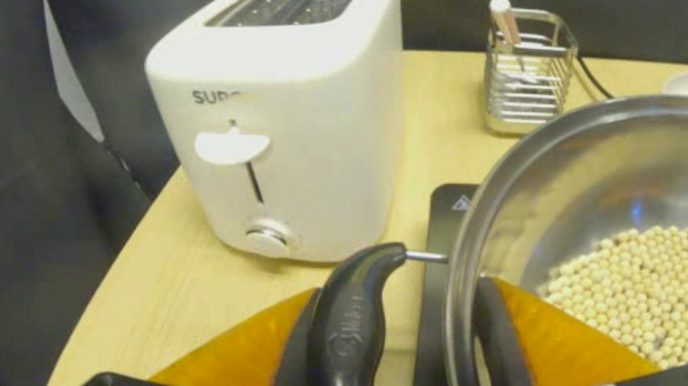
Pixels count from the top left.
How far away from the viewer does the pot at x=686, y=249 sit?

Around 19.3 cm

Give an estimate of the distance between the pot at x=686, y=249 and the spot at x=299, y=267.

Around 25.7 cm

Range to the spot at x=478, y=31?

Around 48.5 cm

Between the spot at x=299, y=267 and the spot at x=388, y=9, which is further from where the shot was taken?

The spot at x=299, y=267

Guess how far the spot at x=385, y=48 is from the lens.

Around 24.4 cm

